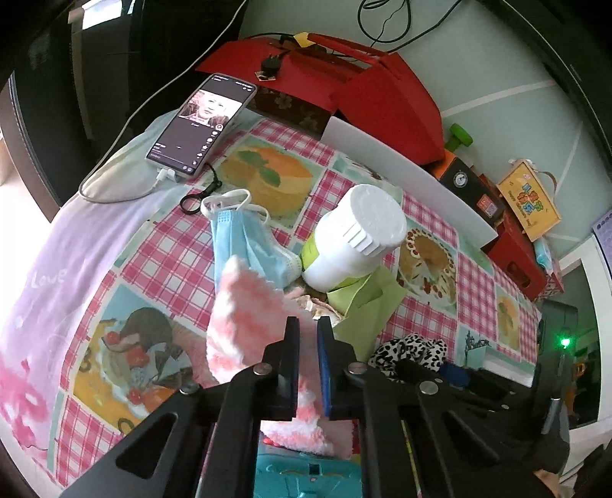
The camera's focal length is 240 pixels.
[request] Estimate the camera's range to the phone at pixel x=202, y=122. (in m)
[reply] ~0.227m
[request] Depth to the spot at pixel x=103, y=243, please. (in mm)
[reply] ~163mm
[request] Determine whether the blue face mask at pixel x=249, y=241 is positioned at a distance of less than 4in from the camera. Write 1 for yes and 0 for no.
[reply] 0
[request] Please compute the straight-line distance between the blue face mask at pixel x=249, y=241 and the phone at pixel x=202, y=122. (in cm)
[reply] ~17.3cm
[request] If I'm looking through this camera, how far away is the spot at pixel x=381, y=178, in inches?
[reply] ~13.1in
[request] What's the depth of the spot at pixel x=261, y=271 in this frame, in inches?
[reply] ~7.5in
